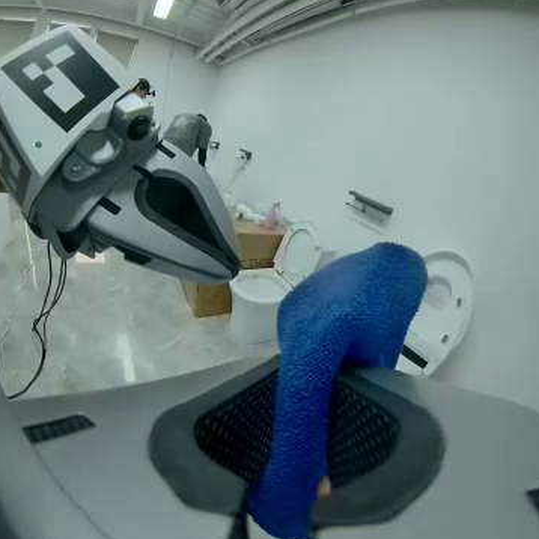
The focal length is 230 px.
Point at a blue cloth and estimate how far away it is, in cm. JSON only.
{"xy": [353, 312], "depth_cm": 8.5}
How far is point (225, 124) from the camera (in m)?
3.262
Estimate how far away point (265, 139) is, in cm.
238.5
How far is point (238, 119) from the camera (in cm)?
291.8
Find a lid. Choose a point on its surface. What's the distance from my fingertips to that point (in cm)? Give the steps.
Where the fingertips would meet: at (290, 351), depth ≈ 10.7 cm
Lid: at (301, 247), depth ≈ 149.8 cm
Ahead = object depth − fingertip depth = 149.8 − 10.7 = 139.1 cm
Right of the fingertips ≈ -0.8 cm
Down from the fingertips ≈ -3.2 cm
Straight-line distance = √(ahead² + right² + down²) = √(139.1² + (-0.8)² + (-3.2)²) = 139.1 cm
